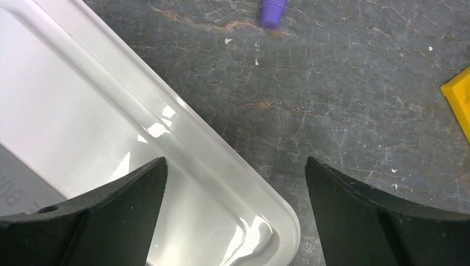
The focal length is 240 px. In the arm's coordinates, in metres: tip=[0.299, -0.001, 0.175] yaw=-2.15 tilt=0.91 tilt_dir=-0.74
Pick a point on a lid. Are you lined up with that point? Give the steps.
Lid: pixel (95, 117)
Spot straight below the gripper: (231, 161)
Error right in the image ≈ -0.092 m
Error up in the image ≈ 0.031 m
Image right, in the arm's axes = (cos(yaw), sin(yaw)) = (cos(-2.15), sin(-2.15)) = (-0.547, -0.837)
Image up, in the arm's axes = (-sin(yaw), cos(yaw)) = (0.837, -0.547)
Move = error right · image right + error up · image up = -0.092 · (-0.547, -0.837) + 0.031 · (0.837, -0.547) = (0.076, 0.060) m
New position = tip + move = (0.299, -0.001) + (0.076, 0.060) = (0.375, 0.059) m
Length of the move = √(0.076² + 0.060²) = 0.097 m
Lined up (within 0.02 m)? 0.097 ≥ 0.02, so no
